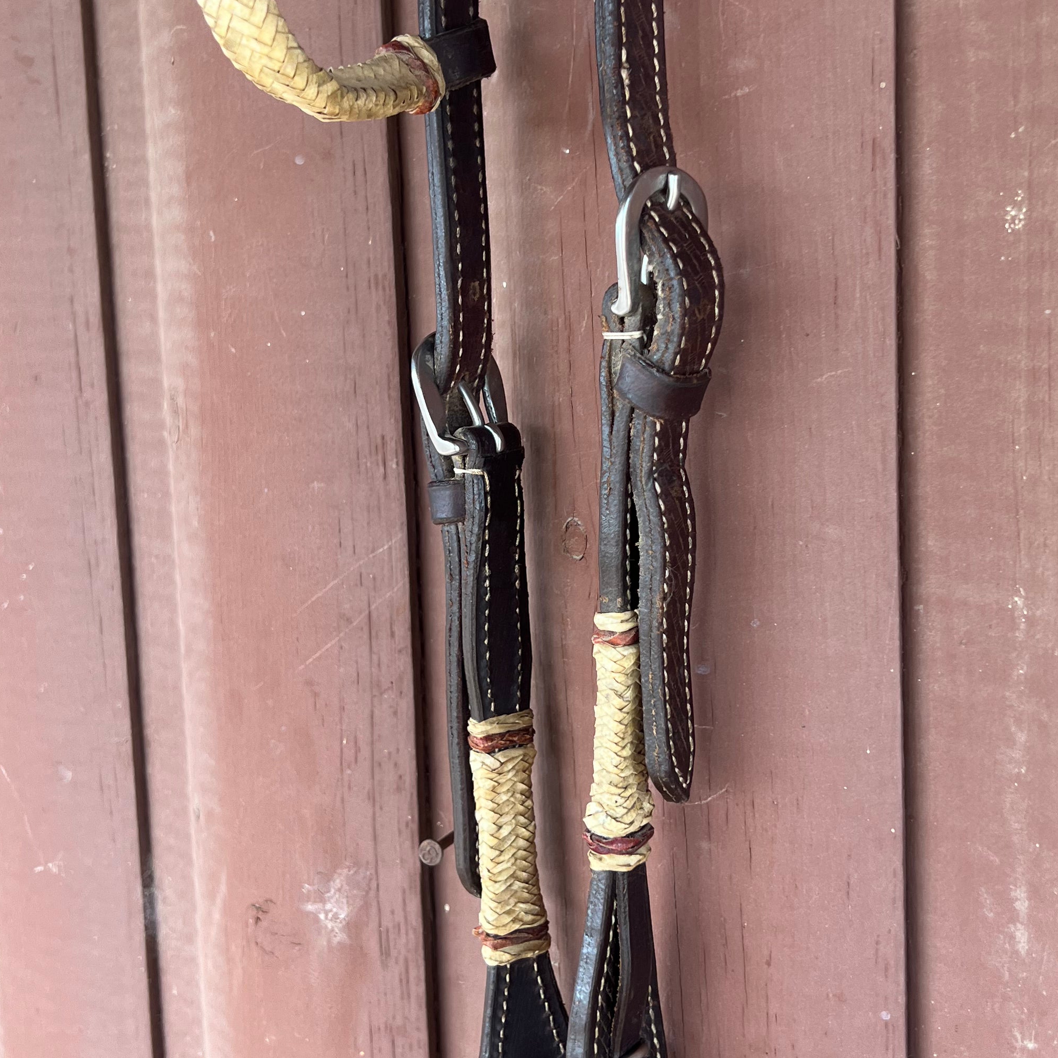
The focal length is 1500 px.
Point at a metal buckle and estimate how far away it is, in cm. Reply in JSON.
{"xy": [631, 223], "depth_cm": 40.1}
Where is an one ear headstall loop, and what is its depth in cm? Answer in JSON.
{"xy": [656, 372], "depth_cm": 40.1}
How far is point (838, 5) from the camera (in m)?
0.408
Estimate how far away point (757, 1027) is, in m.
0.459
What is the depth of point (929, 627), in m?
0.420
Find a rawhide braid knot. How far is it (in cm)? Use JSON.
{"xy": [506, 839], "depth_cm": 46.1}
